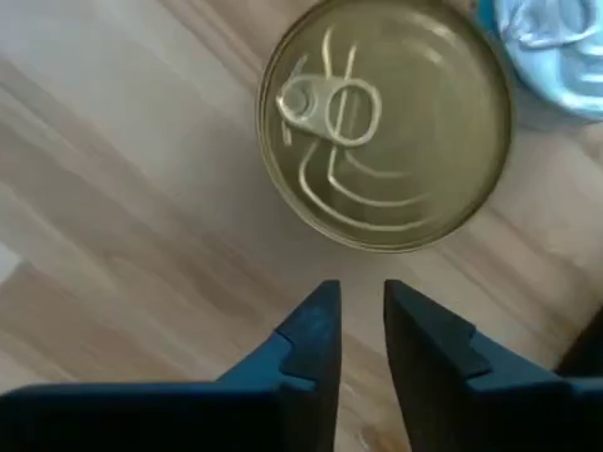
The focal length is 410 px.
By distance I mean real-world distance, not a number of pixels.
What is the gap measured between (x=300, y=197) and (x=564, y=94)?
0.325ft

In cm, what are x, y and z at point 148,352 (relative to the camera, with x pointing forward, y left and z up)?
(16.5, 6.0, -5.0)

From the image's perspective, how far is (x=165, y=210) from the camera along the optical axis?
6.36 inches

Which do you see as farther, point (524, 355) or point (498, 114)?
point (524, 355)

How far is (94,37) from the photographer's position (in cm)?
15.6

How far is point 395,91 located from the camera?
134 millimetres

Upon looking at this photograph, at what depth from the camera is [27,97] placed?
0.15 m

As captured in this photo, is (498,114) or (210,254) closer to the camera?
(498,114)

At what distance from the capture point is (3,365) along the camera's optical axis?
0.16 meters

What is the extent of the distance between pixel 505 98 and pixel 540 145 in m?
0.05

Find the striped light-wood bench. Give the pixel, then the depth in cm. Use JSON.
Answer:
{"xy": [72, 188], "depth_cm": 15.9}

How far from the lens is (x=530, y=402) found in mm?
41

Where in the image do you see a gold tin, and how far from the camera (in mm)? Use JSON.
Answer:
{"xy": [387, 116], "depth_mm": 134}

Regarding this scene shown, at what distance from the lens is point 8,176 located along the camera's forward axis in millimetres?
157

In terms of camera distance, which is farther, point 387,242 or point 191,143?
point 191,143

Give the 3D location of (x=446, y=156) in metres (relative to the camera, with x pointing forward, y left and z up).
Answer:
(0.136, -0.050, 0.024)

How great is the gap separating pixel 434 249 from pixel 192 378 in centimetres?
11.2

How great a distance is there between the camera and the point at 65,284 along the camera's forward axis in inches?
6.33

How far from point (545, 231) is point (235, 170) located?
0.14 meters
